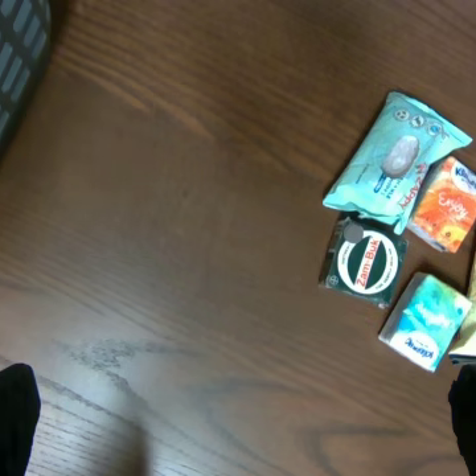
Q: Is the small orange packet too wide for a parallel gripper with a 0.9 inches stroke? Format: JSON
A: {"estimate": true}
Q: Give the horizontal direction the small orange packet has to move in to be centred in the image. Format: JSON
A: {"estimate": "left"}
